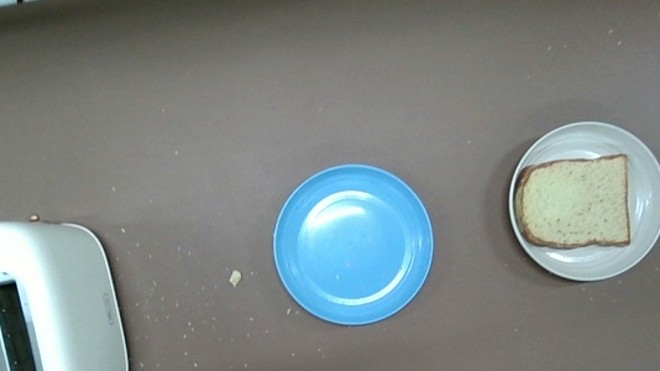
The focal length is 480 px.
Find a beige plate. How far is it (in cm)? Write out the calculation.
Location: (645, 203)
Edges: (588, 121), (588, 281)
Size in pixels = 281 - 121 = 160 px
Actual size ≈ 20.3 cm
Distance = focal length * actual size / size in pixels = 480 * 20.3 / 160 = 60.9 cm
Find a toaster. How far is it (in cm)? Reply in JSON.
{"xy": [72, 313], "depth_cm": 48.8}
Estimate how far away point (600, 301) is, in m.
0.622
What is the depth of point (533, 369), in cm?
62.2
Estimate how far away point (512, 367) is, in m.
0.622
